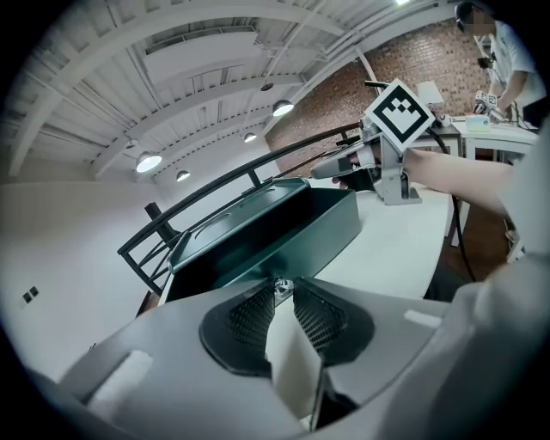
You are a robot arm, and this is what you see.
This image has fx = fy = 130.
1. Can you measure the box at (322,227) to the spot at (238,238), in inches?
5.8in.
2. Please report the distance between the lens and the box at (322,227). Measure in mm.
136mm.
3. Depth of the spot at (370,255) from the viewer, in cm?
13.2cm.
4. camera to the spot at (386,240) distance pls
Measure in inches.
5.3in.
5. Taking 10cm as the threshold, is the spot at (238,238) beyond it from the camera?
Yes.
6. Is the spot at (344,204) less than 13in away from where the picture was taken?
Yes.
